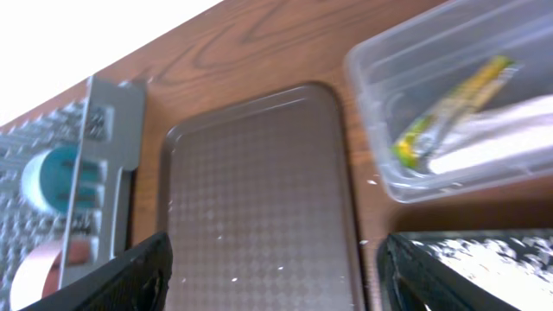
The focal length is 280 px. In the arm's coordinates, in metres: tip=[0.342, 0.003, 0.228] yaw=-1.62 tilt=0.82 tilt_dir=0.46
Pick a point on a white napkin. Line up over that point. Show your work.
White napkin: at (502, 133)
Going straight down, the gripper lands at: (378, 240)
Error right in the image: about 0.116 m
Error up in the image: about 0.092 m
Image right, in the arm's axes = (cos(yaw), sin(yaw)) = (cos(-1.62), sin(-1.62)) = (-0.049, -0.999)
Image up, in the arm's axes = (-sin(yaw), cos(yaw)) = (0.999, -0.049)
Move = error right * image right + error up * image up = 0.116 * (-0.049, -0.999) + 0.092 * (0.999, -0.049) = (0.086, -0.120) m
Target = tip + move = (0.342, 0.003) + (0.086, -0.120) = (0.428, -0.117) m
Length of the move = sqrt(0.086^2 + (-0.120)^2) = 0.148 m
Already lined up (within 0.02 m)? 0.148 >= 0.02, so no
